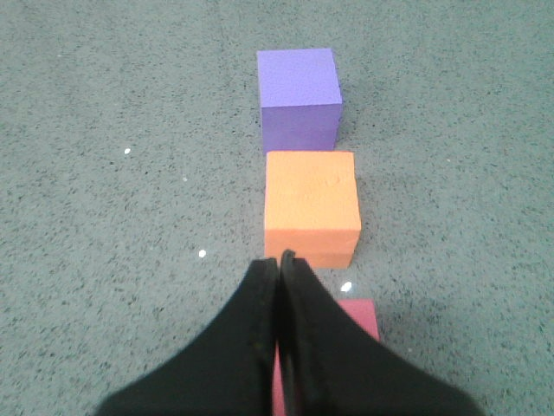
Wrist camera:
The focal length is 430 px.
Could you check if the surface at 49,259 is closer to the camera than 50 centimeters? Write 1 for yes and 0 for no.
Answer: 1
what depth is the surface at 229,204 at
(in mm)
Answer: It's roughly 336 millimeters from the lens.
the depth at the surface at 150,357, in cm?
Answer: Approximately 27.5 centimeters.
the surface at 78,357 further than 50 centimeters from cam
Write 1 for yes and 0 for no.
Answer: 0
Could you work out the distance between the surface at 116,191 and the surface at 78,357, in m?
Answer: It's about 0.124 meters.
